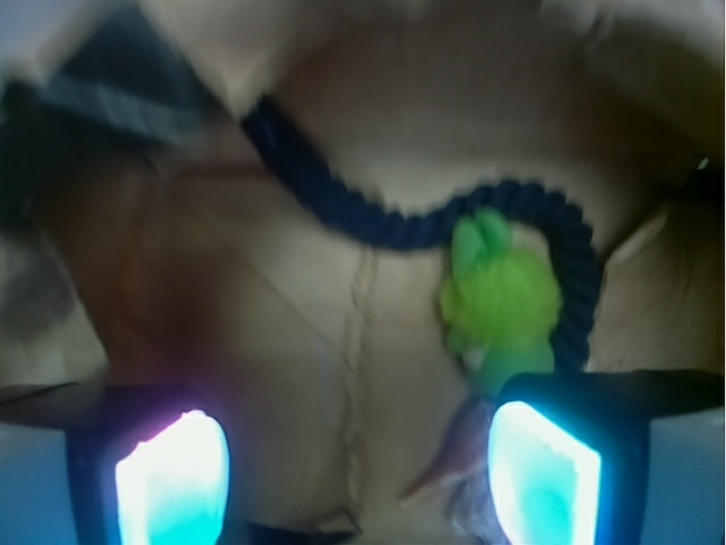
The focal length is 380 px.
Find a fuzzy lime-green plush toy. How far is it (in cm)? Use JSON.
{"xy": [500, 294], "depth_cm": 13.7}
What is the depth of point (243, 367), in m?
0.165
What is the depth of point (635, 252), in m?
0.165
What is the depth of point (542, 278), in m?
0.141
